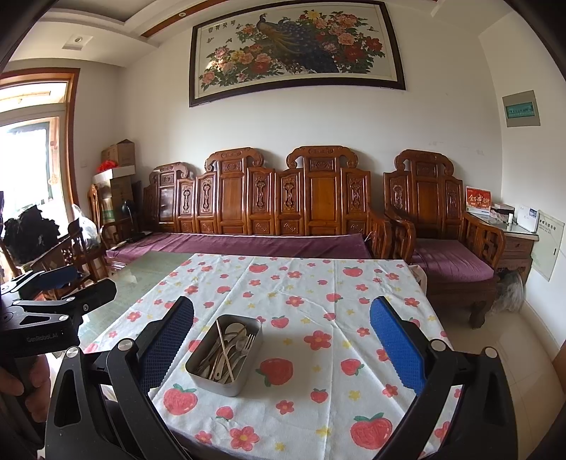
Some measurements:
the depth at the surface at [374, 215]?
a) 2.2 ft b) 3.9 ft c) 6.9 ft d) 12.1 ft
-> b
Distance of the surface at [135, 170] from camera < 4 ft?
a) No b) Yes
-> a
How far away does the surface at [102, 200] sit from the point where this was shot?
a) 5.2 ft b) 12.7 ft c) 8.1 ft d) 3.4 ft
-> a
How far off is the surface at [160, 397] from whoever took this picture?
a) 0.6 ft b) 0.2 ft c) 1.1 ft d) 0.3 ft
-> c
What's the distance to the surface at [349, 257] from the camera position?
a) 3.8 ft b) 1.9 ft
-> a
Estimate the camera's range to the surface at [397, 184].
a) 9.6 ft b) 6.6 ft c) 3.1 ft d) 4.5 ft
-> d
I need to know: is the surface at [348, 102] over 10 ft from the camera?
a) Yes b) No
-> b
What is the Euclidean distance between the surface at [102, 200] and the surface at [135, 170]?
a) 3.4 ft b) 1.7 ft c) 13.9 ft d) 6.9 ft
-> b
